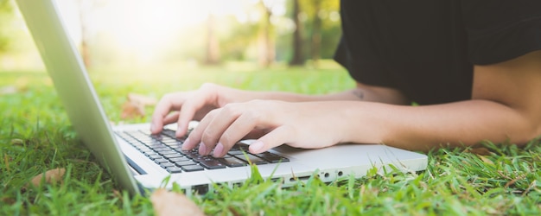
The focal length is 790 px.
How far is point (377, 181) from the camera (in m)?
0.631
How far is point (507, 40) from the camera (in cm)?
72.0
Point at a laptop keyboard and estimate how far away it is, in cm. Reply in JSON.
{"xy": [192, 158], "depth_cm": 64.7}
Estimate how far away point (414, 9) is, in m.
0.895
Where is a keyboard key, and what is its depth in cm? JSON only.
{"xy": [251, 159], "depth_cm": 64.5}
